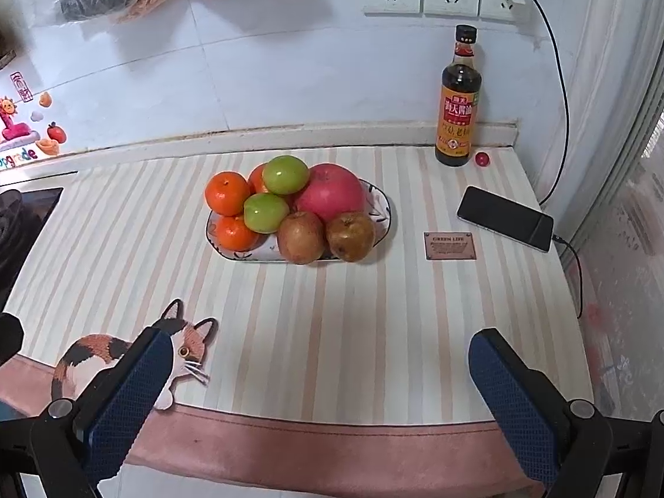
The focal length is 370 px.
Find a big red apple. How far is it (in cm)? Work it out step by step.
Location: (329, 191)
Endpoints: (307, 183), (365, 208)
Apparent size = √((365 - 307)² + (208 - 183)²) = 63 px
Physical size ≈ 8.8 cm
Distance from the camera = focal length · physical size / apparent size = 370 · 8.8 / 63 = 51.7 cm
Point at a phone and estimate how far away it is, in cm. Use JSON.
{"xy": [505, 218], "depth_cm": 51.8}
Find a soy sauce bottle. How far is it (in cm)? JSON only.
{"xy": [459, 105], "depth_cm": 51.6}
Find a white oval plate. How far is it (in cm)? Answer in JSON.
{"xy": [384, 205], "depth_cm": 53.8}
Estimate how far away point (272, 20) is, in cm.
49.9
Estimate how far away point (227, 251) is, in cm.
51.6
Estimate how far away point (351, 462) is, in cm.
34.2
